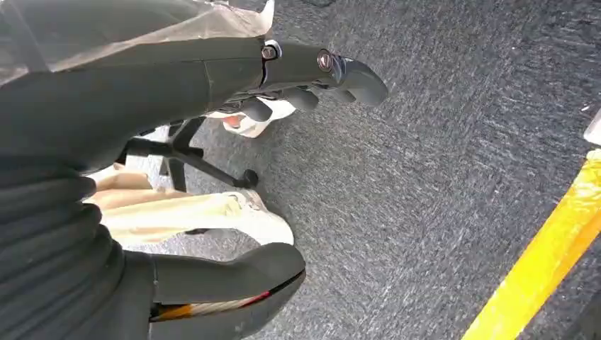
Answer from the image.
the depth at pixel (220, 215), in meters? 0.72 m or so.
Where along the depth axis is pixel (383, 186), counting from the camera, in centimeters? 66 cm, roughly.
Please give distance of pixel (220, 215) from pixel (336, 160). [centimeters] The distance is about 31 cm.
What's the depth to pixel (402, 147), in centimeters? It's roughly 64 cm from the lens.
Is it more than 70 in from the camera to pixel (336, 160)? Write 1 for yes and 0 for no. 0
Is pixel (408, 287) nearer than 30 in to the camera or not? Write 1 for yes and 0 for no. 1
